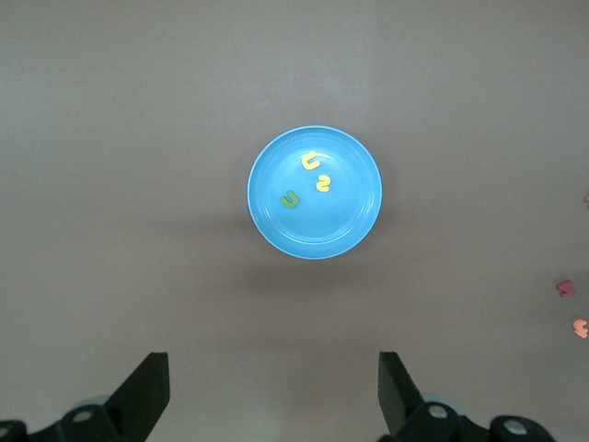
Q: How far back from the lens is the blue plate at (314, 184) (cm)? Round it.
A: 54 cm
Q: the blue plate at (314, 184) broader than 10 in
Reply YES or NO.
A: NO
